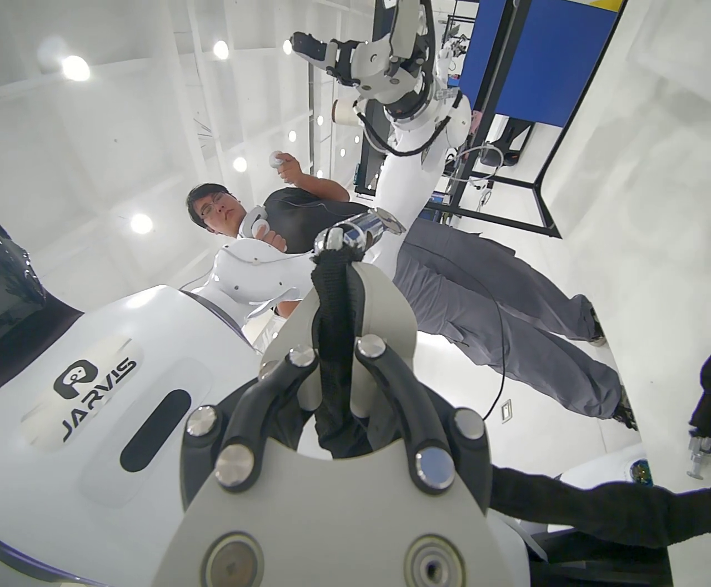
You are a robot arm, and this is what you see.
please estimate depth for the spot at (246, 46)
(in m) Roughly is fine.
2.94 m.
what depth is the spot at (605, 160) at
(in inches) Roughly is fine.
15 in.
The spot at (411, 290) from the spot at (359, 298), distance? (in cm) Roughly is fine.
82 cm.
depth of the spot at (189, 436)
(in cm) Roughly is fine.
7 cm.
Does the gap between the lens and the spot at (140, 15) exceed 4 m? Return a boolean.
False
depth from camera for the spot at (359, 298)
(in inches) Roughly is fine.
4 in.
